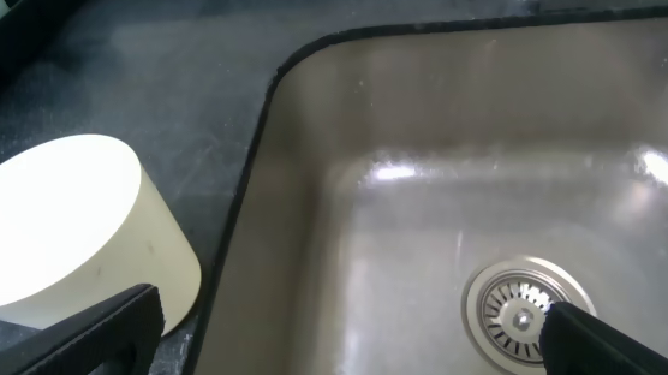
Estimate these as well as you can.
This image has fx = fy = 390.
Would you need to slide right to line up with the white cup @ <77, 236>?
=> no
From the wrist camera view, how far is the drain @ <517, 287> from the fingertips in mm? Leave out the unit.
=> 338
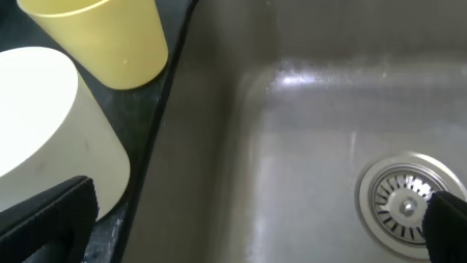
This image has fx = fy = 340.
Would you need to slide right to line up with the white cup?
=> no
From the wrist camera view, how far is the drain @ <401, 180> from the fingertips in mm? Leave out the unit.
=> 337
